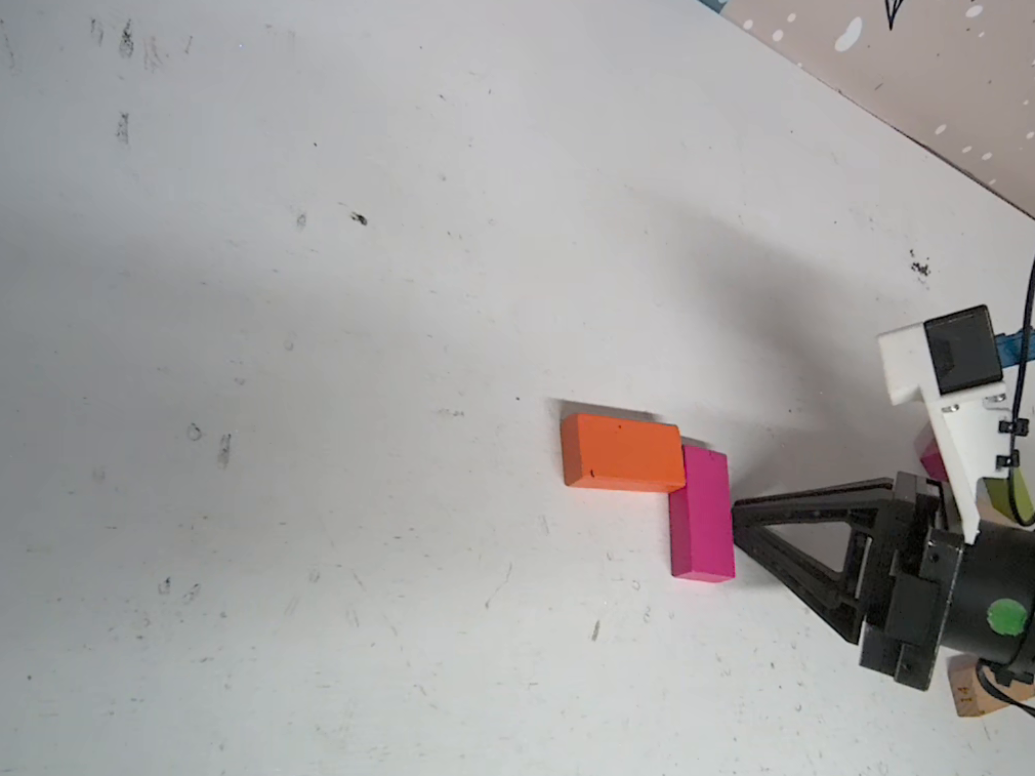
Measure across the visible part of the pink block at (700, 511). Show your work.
Actual size: about 6.1 cm
Edges: (698, 447), (703, 581)
Apparent size = sqrt((703 - 698)^2 + (581 - 447)^2) = 134 px
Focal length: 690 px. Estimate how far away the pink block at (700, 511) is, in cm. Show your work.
Distance = focal length * actual size / apparent size = 690 * 6.1 / 134 = 31.4 cm
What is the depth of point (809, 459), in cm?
41.5
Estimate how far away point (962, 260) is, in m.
0.627
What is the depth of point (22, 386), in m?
0.210
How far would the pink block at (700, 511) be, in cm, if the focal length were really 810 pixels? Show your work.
Distance = focal length * actual size / apparent size = 810 * 6.1 / 134 = 36.9 cm
